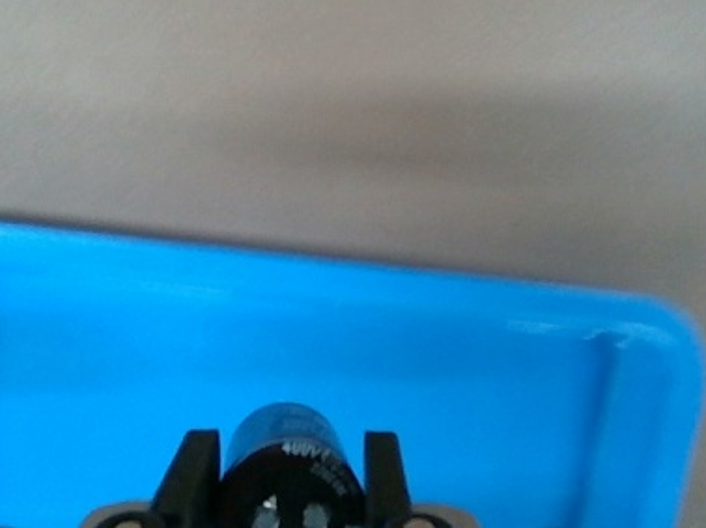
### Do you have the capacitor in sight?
yes

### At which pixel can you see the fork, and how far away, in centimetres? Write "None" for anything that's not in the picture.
None

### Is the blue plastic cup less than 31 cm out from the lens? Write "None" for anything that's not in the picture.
None

